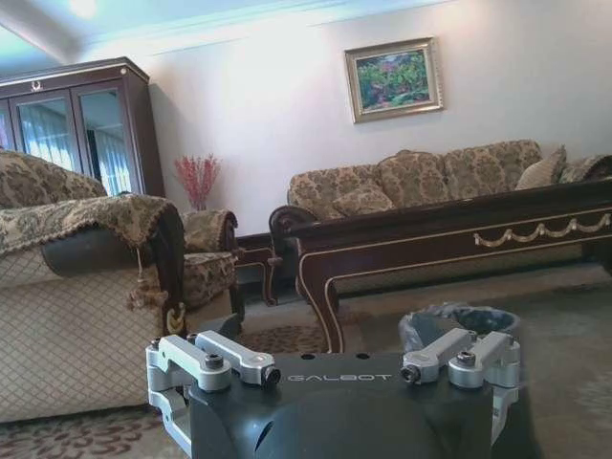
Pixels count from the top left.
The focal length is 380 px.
(1) Compared with the spot at (114, 298), is the spot at (582, 269) closer to the camera?
Solution: No.
(2) Give the depth of the spot at (507, 243) relative to the camera. Answer in cm.
Solution: 127 cm.
(3) the depth at the spot at (292, 219), in cm?
Solution: 242 cm.
(4) Given the spot at (389, 234) and the spot at (148, 439), return the one closer to the camera.
Solution: The spot at (148, 439).
(5) Are the camera and the spot at (527, 173) separated by more than 200 cm?
Solution: Yes.
